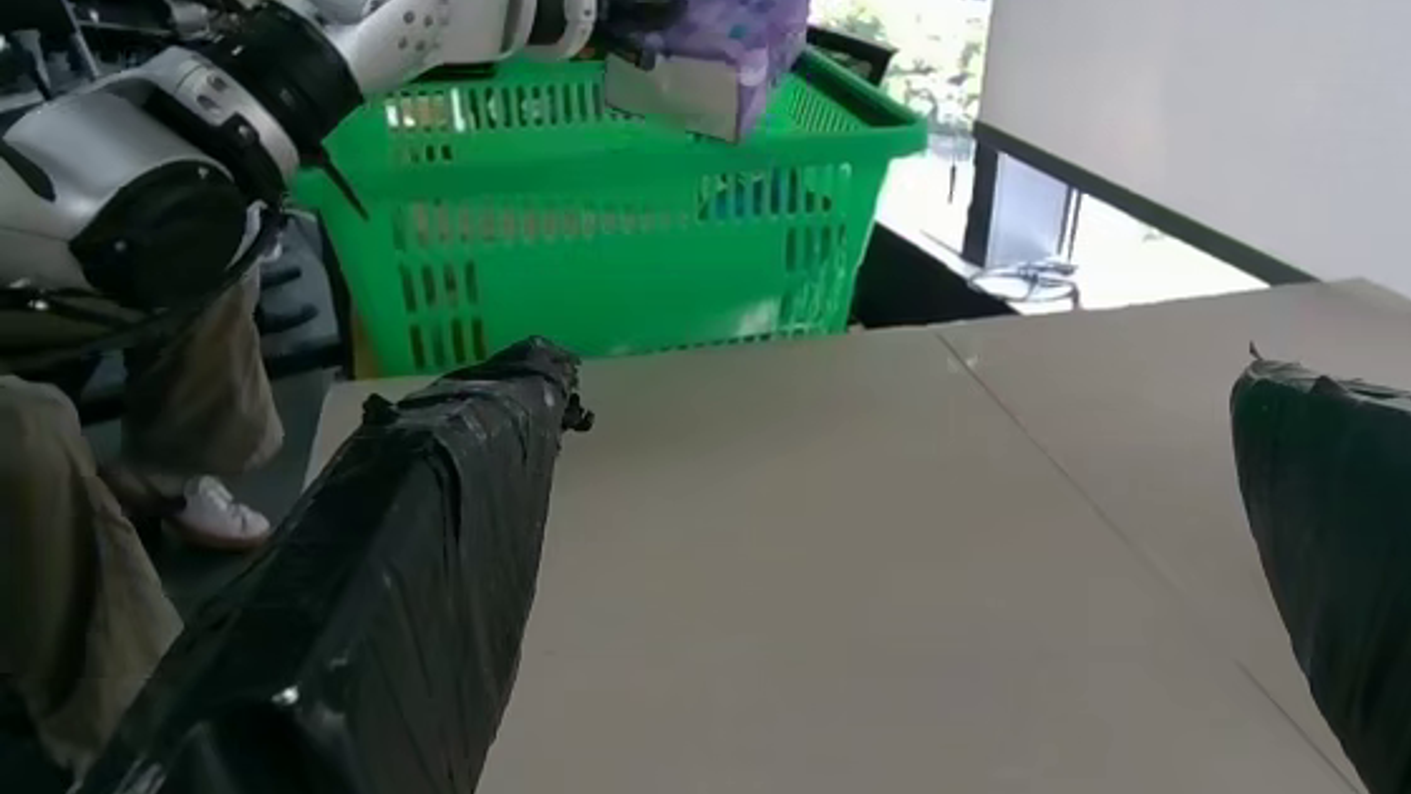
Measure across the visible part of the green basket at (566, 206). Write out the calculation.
Actual size ≈ 32.6 cm
Edges: (329, 229), (883, 176)
Apparent size = √((883 - 329)² + (229 - 176)²) = 557 px
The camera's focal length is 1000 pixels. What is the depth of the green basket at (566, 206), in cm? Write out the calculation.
Distance = focal length · actual size / apparent size = 1000 · 32.6 / 557 = 58.5 cm
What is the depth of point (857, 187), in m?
0.64
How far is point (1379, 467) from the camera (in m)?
0.08
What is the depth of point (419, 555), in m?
0.07
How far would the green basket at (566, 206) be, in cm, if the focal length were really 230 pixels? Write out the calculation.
Distance = focal length · actual size / apparent size = 230 · 32.6 / 557 = 13.5 cm
